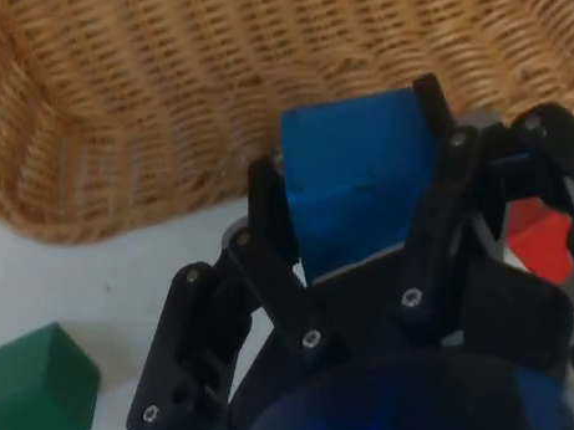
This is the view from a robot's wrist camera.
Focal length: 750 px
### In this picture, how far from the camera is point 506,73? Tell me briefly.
That's 33.6 cm.

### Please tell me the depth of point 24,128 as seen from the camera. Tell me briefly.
It's roughly 33.9 cm from the lens.

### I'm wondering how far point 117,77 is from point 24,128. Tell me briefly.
I get 4.8 cm.

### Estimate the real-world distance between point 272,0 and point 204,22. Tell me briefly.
Just about 3.1 cm.

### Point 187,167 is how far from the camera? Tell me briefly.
34.2 cm, roughly.

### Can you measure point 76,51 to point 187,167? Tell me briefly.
Around 7.1 cm.

